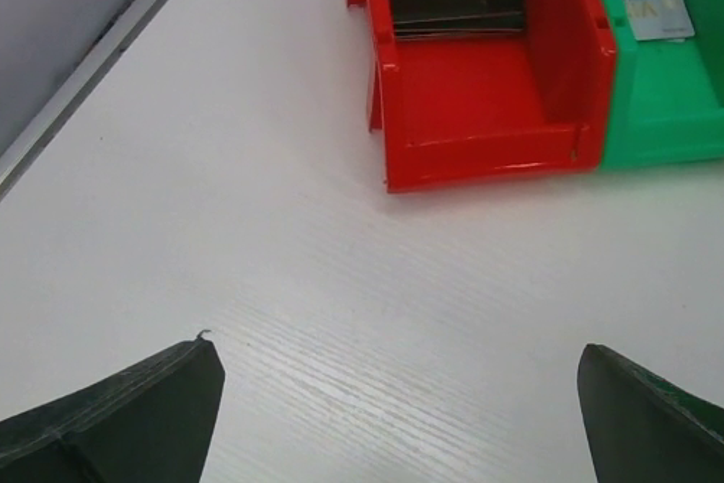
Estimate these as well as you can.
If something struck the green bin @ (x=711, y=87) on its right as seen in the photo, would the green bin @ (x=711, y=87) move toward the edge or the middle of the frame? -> the middle
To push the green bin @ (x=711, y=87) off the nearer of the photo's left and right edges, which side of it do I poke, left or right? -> left
